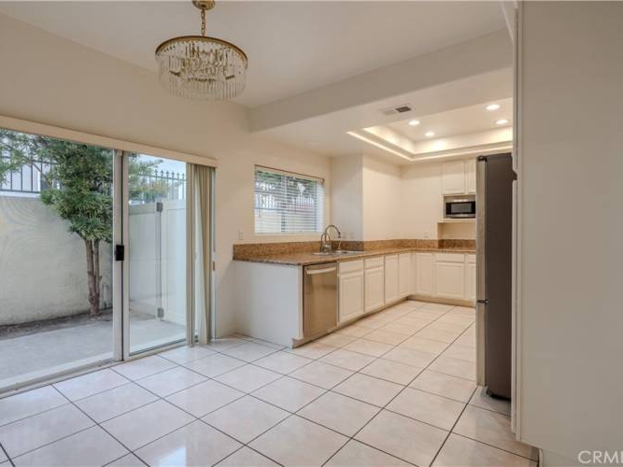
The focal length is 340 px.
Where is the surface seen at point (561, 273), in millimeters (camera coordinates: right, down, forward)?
(1122, 179, 1566)

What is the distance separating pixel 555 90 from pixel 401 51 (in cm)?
170

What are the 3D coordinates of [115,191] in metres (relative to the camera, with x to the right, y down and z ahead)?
(-1.81, -0.39, 3.01)

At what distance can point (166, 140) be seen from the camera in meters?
3.32

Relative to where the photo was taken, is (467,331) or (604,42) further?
(467,331)

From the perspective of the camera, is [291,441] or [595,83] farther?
[291,441]

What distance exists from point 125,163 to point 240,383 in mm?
2216

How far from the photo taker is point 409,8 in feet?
7.87

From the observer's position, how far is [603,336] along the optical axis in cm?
149

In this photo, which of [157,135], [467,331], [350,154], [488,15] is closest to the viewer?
[488,15]

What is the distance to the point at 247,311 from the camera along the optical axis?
156 inches

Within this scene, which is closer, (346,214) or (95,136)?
(95,136)

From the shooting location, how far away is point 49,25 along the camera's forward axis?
2469 mm

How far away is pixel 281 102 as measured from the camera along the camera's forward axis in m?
3.93

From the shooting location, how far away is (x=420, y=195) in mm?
6160

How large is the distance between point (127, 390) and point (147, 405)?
1.10ft

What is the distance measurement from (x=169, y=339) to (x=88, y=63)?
2.73 metres

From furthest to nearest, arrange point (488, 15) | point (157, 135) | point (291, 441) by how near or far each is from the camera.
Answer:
1. point (157, 135)
2. point (488, 15)
3. point (291, 441)

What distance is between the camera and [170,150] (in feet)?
10.8

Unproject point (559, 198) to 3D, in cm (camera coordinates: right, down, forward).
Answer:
(111, -16, 157)

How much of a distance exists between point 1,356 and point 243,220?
252 centimetres

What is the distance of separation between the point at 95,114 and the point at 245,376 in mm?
2585

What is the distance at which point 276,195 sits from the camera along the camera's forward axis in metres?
4.70
